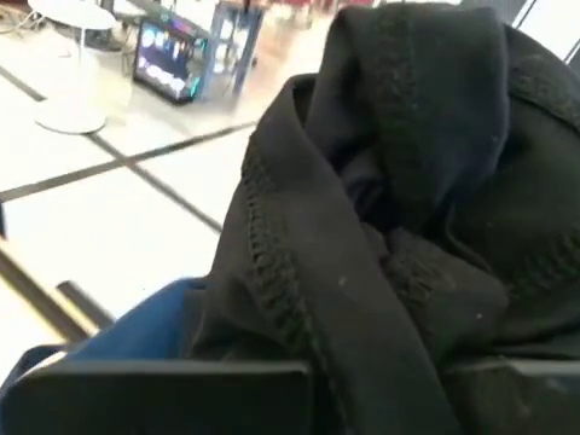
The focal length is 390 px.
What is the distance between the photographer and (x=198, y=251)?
200.3 cm

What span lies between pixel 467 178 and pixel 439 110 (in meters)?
0.019

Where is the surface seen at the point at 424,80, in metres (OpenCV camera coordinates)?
(0.032, -0.033, 0.094)

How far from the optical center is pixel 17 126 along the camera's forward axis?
2.263m

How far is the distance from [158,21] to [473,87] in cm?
331.8

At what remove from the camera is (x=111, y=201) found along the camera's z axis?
2069 mm

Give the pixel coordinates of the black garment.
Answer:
[421, 230]

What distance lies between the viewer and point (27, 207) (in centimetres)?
184.4

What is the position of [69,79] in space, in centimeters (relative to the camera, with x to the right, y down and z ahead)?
(-159.6, -100.2, 286.9)

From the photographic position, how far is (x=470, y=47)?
0.312 feet

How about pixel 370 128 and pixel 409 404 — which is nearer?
pixel 409 404

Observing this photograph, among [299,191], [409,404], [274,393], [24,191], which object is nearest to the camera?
[274,393]

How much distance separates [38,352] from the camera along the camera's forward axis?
300 millimetres

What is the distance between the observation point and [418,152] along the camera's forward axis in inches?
3.69

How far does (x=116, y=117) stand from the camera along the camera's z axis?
2717 mm

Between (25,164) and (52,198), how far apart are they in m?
0.289

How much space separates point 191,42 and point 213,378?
3224mm

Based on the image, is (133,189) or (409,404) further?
(133,189)
